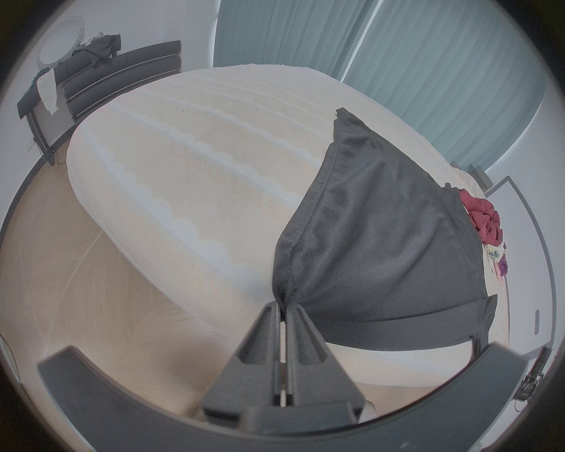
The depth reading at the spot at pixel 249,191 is 5in.
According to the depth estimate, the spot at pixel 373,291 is 5in from the camera.
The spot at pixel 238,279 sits 4in from the camera.
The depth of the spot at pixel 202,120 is 7in.
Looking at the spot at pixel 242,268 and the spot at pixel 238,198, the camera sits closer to the spot at pixel 242,268.
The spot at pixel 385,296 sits 5in from the camera.
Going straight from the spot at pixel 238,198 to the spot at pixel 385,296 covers 6in.
